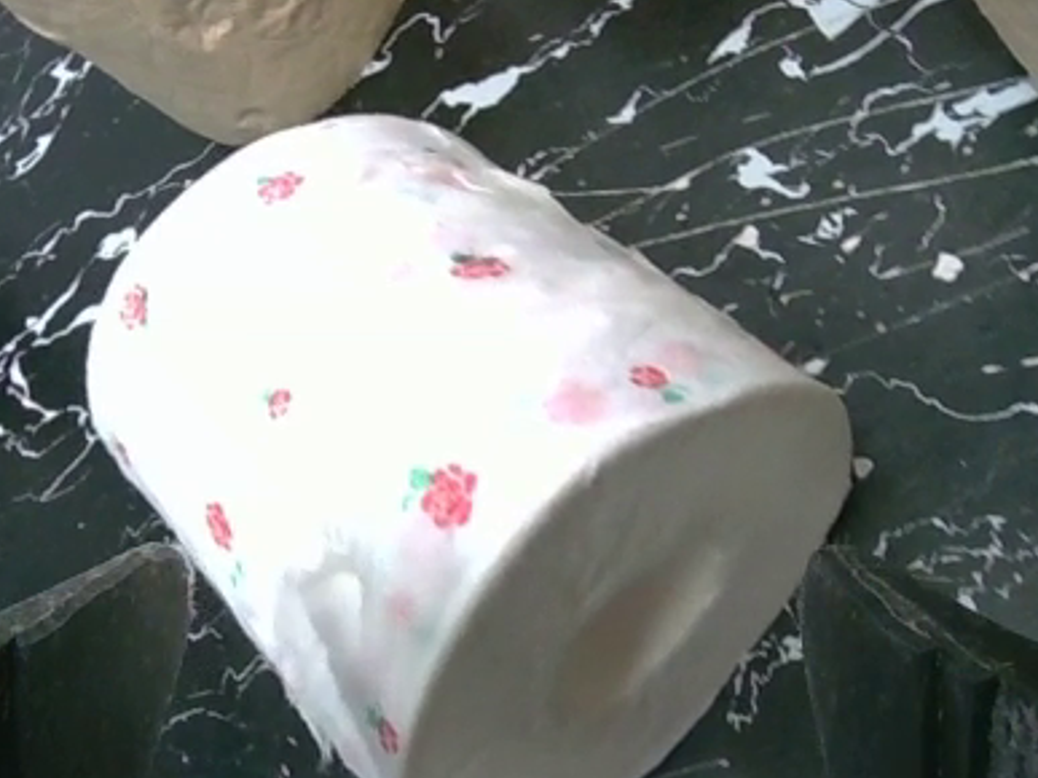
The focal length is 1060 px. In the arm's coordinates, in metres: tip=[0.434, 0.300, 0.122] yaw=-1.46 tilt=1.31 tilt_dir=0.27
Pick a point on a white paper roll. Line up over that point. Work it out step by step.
White paper roll: pixel (502, 492)
Going straight down, the gripper lands at: (491, 566)
Error right in the image: about 0.004 m
Error up in the image: about 0.009 m
Image right, in the arm's axes = (cos(yaw), sin(yaw)) = (cos(-1.46), sin(-1.46)) = (0.111, -0.994)
Image up, in the arm's axes = (-sin(yaw), cos(yaw)) = (0.994, 0.111)
Move = error right * image right + error up * image up = 0.004 * (0.111, -0.994) + 0.009 * (0.994, 0.111) = (0.009, -0.003) m
New position = tip + move = (0.434, 0.300) + (0.009, -0.003) = (0.443, 0.297) m
Length of the move = sqrt(0.009^2 + (-0.003)^2) = 0.009 m
Lined up before moving (within 0.02 m)? 0.009 < 0.02, so yes
